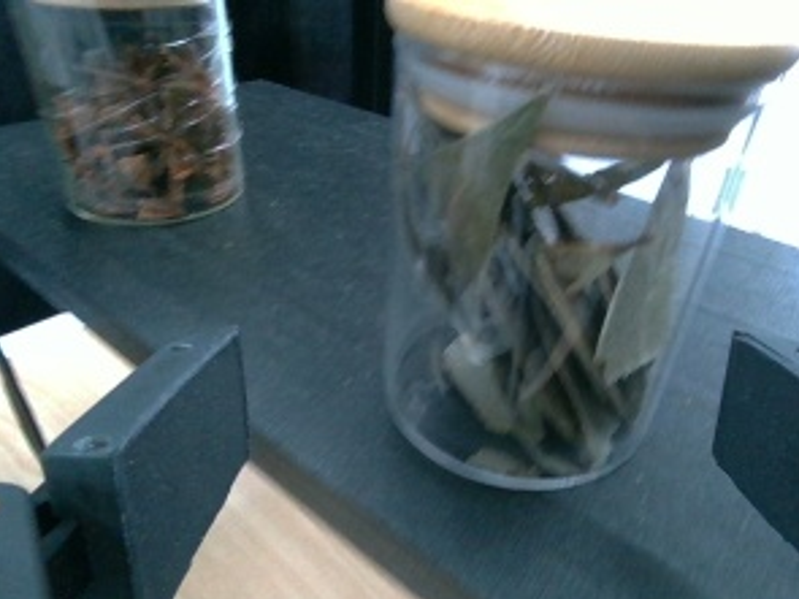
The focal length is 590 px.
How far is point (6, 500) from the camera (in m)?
0.060
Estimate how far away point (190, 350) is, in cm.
8.5
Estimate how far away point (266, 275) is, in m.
0.183
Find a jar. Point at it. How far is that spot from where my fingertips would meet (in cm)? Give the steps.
Where the fingertips would meet: at (475, 358), depth: about 11.2 cm
Jar: at (125, 58), depth: about 18.1 cm
Ahead = object depth - fingertip depth = 18.1 - 11.2 = 6.9 cm
Right of the fingertips: about -10.3 cm
Down from the fingertips: about -8.9 cm
Straight-line distance = sqrt(ahead^2 + right^2 + down^2) = sqrt(6.9^2 + (-10.3)^2 + (-8.9)^2) = 15.3 cm
